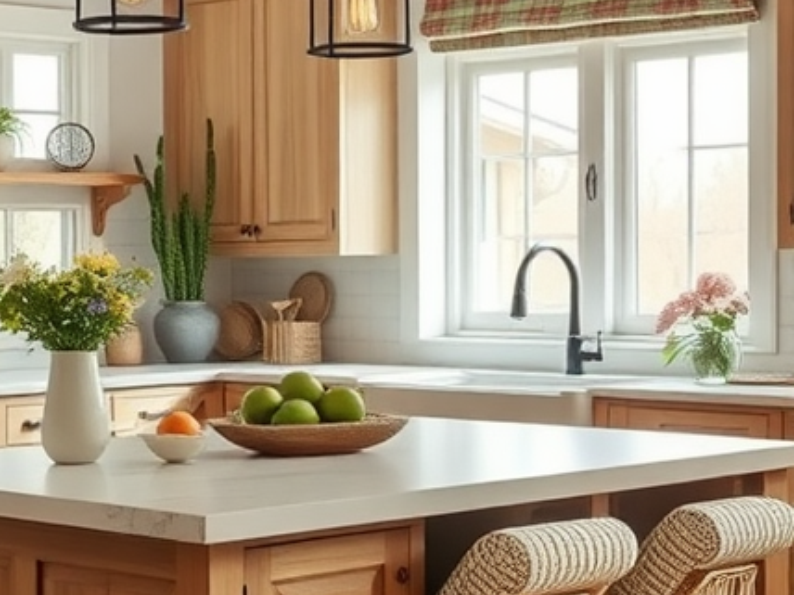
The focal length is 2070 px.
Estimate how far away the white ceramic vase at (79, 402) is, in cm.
423.8
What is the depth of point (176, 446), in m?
4.191
